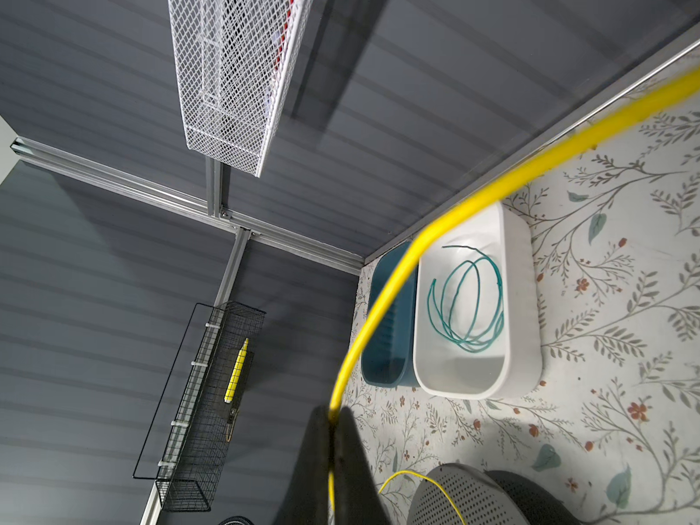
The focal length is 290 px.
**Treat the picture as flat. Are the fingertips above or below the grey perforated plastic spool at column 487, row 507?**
above

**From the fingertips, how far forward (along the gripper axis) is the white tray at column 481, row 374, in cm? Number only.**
21.6

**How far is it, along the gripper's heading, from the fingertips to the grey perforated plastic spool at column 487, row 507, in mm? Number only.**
79

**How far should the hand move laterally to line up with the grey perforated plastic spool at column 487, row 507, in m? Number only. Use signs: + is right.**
+0.142

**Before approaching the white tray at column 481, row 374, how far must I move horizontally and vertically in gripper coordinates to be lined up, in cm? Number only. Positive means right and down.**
+19.8, +21.8

